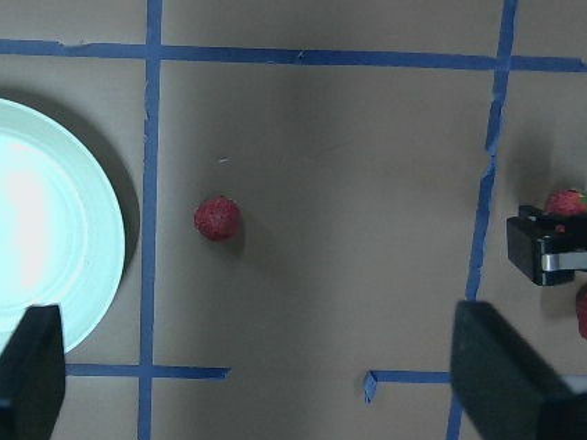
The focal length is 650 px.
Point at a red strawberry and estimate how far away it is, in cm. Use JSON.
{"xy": [218, 215], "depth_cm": 43.6}
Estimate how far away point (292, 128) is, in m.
0.448
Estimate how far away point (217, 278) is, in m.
0.470
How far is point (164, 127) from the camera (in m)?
0.446
